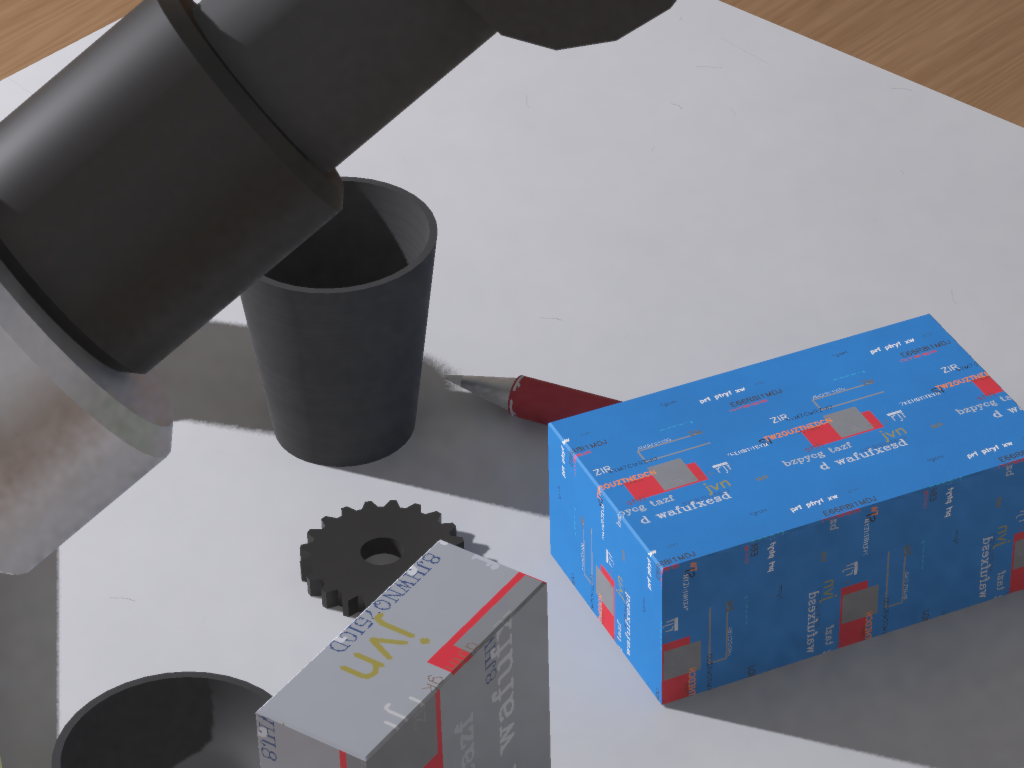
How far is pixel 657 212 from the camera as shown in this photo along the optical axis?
1.46 metres

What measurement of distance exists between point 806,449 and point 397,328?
0.546 feet

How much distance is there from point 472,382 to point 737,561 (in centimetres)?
19.9

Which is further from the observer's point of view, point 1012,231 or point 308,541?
point 1012,231

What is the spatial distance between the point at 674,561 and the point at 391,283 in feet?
0.55

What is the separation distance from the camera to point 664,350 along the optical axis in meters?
1.38

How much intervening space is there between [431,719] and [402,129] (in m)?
0.60

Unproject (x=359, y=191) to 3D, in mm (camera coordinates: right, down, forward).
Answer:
(-59, -74, 1320)

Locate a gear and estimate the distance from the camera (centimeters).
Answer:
(362, 539), 127.1 centimeters

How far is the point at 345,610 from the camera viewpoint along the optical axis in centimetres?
124.6

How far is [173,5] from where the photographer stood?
0.64 metres

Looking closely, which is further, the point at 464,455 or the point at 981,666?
the point at 464,455

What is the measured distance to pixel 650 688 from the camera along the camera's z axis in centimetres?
121.0

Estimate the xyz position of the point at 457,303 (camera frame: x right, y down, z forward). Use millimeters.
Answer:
(-22, -33, 1407)

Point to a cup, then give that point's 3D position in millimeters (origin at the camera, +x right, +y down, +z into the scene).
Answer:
[348,336], at (-61, -18, 1273)

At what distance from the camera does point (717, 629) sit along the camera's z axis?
1194 millimetres

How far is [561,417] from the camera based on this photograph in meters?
1.33

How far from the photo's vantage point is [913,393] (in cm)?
124.6

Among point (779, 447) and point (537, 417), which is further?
point (537, 417)
